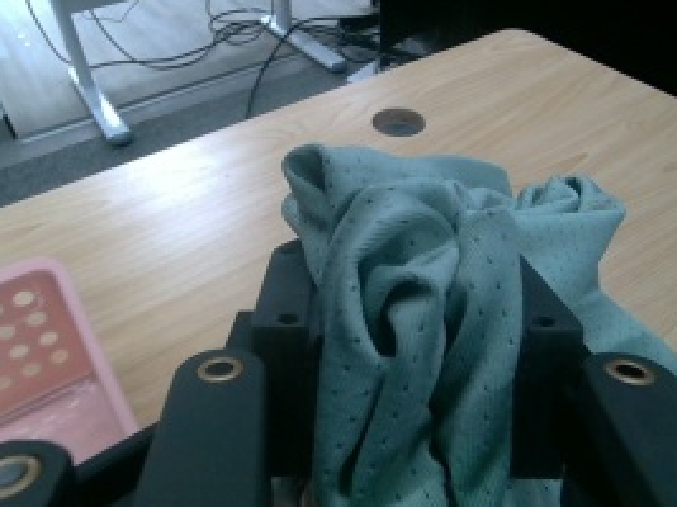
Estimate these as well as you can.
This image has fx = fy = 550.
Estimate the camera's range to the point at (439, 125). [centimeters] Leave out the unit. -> 50.3
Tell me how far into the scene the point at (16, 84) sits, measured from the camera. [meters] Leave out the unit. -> 1.870
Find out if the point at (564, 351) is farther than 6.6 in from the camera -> No
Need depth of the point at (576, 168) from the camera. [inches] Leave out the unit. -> 17.8
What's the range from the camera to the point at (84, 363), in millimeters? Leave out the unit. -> 313
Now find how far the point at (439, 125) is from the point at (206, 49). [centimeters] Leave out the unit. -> 177.4
